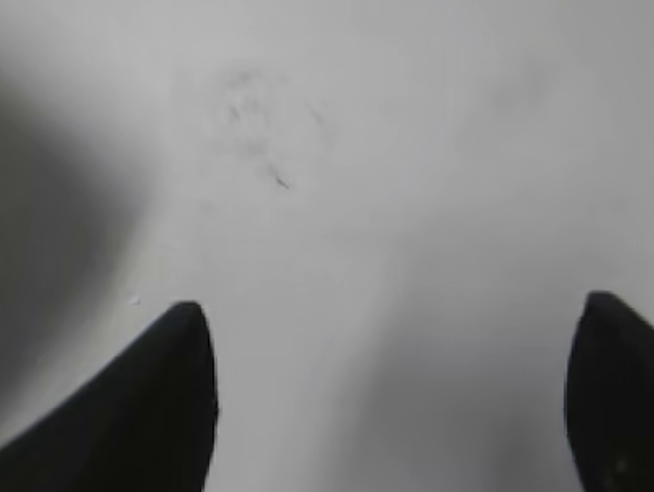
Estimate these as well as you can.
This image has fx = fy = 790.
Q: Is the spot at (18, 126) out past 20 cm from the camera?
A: yep
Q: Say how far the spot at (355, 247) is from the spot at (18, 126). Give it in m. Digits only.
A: 0.130
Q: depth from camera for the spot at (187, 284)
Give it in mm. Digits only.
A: 303
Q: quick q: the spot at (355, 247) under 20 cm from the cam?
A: nope
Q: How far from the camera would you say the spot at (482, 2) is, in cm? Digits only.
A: 29.9
